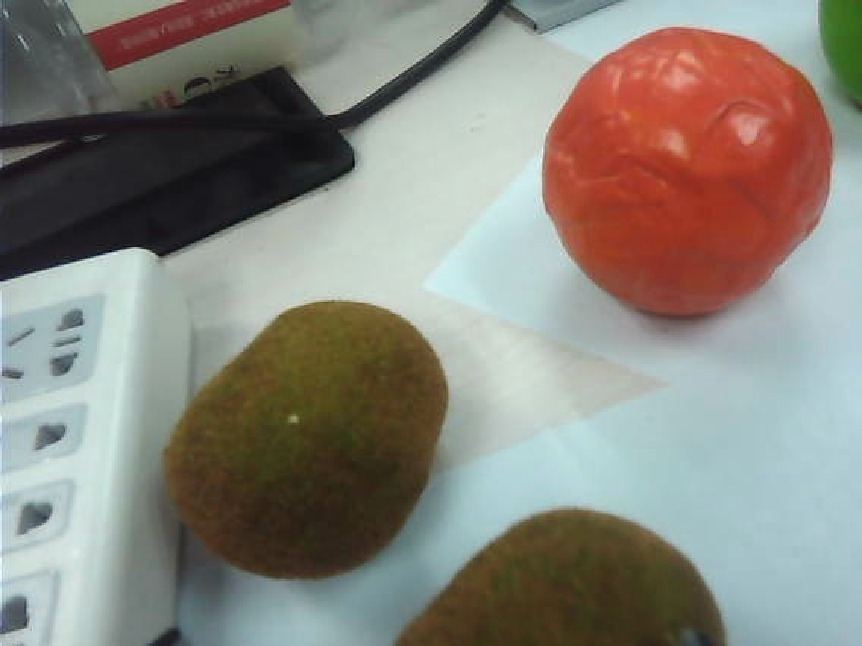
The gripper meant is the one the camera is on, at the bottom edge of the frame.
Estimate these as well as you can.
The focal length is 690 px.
**Please say if the kiwi at pixel <298, 455> is on the left or right of the tool.**
Left

**What is the fingertip distance to the white power strip at pixel <96, 329>, in cm?**
Approximately 15.1 centimeters

**Report the distance the kiwi at pixel <298, 455> lies ahead of the fingertips along the gripper's heading. Measure in cm.**
Approximately 5.1 centimeters

